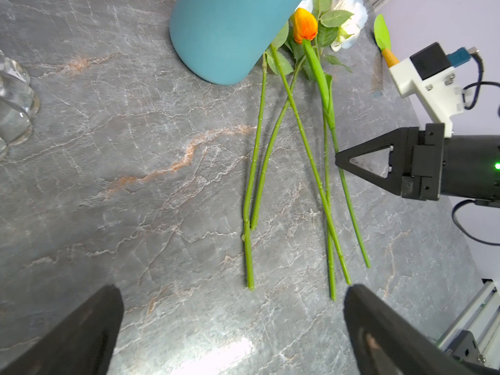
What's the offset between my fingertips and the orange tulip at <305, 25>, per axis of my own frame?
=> 10.1 cm to the right, then 10.1 cm up, then 29.4 cm forward
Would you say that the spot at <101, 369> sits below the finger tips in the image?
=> yes
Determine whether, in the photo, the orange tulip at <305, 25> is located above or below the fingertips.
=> above
